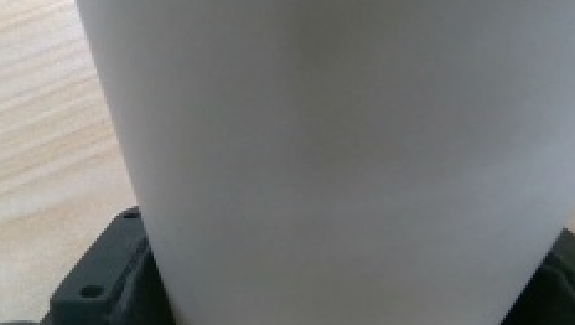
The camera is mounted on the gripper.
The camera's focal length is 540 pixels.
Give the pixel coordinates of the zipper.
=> I can't tell, because I don't see any zipper.
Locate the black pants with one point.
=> I can't spot any black pants.
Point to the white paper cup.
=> 370,155
